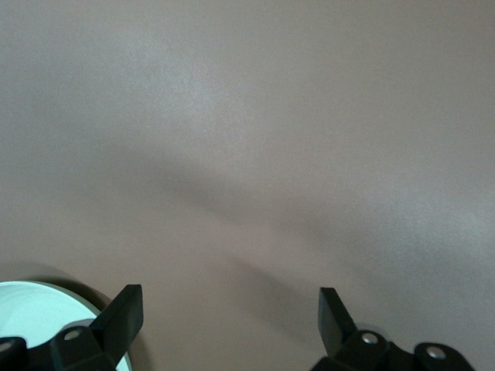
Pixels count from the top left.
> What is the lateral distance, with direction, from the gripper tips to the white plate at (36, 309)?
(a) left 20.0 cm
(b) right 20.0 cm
(a) left 20.0 cm
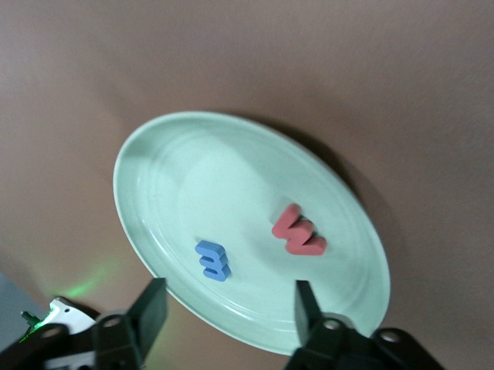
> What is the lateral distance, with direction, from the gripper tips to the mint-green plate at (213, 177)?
Left 1.4 cm
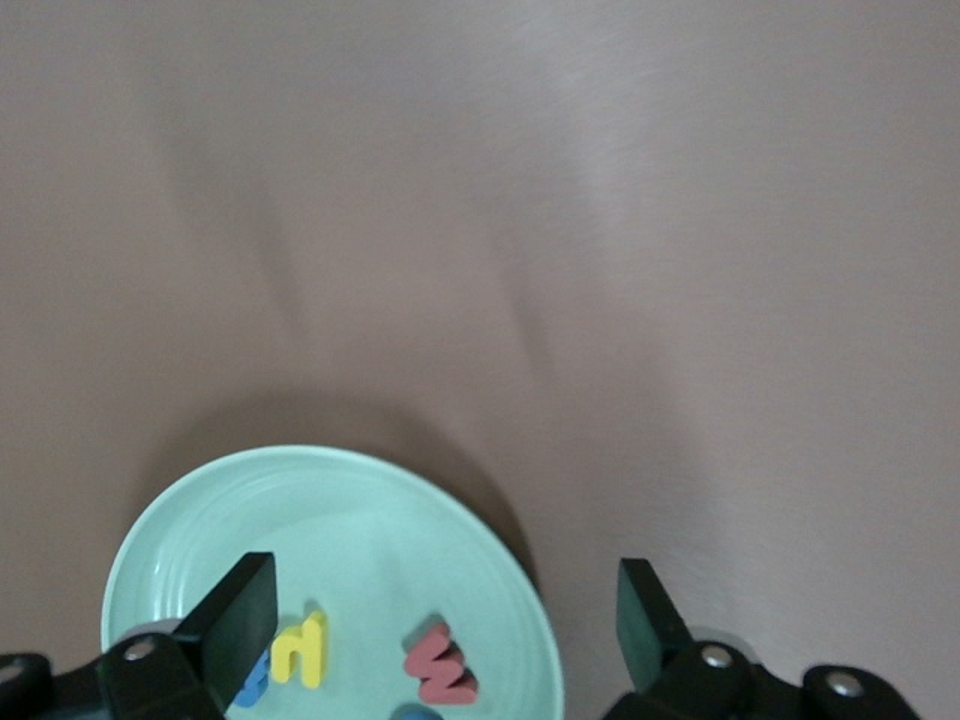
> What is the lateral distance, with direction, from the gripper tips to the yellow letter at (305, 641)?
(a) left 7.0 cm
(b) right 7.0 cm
(a) left 7.0 cm
